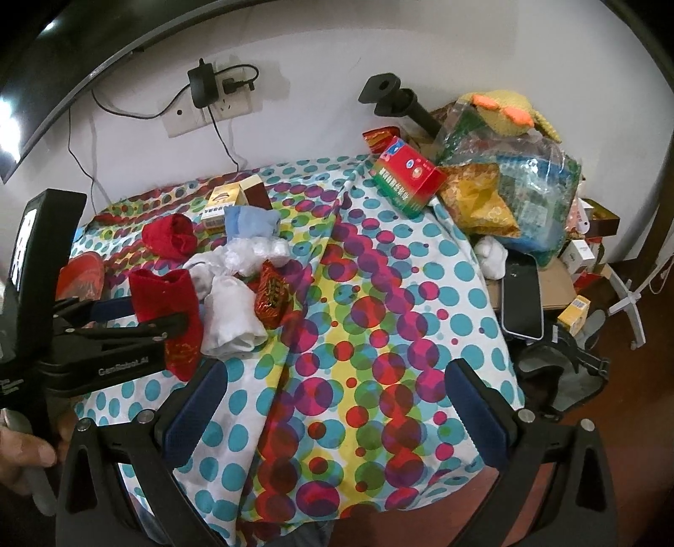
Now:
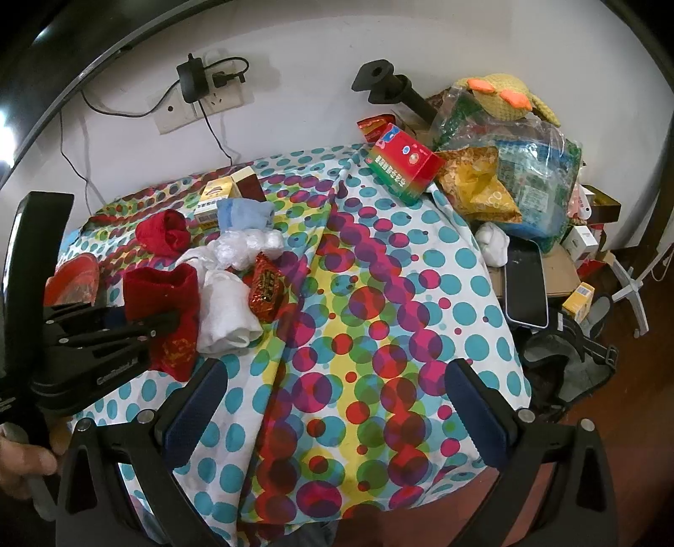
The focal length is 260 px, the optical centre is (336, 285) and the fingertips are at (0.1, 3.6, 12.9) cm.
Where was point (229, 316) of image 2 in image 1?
[236, 320]
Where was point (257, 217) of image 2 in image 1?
[264, 225]
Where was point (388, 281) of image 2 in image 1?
[389, 291]
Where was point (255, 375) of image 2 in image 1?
[259, 378]
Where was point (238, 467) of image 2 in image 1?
[240, 466]
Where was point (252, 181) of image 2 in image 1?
[259, 189]
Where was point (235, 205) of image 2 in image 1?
[243, 213]
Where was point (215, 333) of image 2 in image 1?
[222, 337]
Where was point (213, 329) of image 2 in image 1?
[220, 333]
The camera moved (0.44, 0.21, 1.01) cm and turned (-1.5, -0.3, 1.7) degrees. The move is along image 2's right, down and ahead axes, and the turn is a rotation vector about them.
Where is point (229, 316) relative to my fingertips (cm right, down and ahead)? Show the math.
Same point in image 1: (236, 320)
Lens distortion: too large to triangulate
Depth ≈ 19.5 cm
Right of the camera ≈ -8.6 cm
Down from the camera ≈ 2.4 cm
From the fingertips = (right, down, depth) - fingertips = (-8.6, 2.4, 19.5) - (0.1, 3.6, 12.9) = (-8.7, -1.2, 6.6) cm
Would the fingertips close on that exact spot? no
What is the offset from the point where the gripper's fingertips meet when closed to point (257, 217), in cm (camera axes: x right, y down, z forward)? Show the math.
Same point in image 1: (264, 225)
Lens distortion: small
Corrected for the turn = (264, 225) rotated by (1.5, 0.3, -1.7) degrees = (263, 220)
Parallax in x = 263 - 257 = 6 px, too small to triangulate
Depth ≈ 26.7 cm
Right of the camera ≈ -8.6 cm
Down from the camera ≈ -7.5 cm
From the fingertips = (right, down, depth) - fingertips = (-8.6, -7.5, 26.7) - (0.1, 3.6, 12.9) = (-8.7, -11.1, 13.8) cm
Would the fingertips close on that exact spot? no
